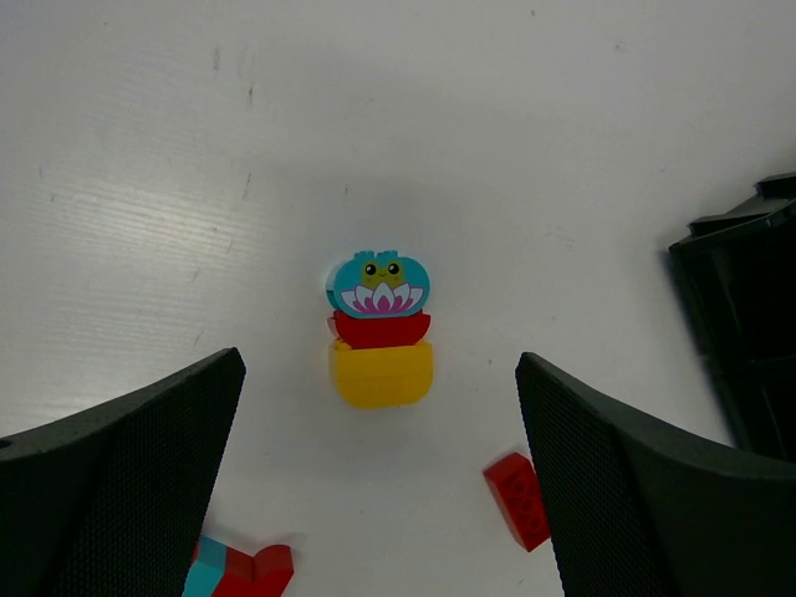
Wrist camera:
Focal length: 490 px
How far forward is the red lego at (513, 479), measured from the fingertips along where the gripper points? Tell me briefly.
45 mm from the fingertips.

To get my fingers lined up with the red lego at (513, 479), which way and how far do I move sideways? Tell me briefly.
About 91 mm right.

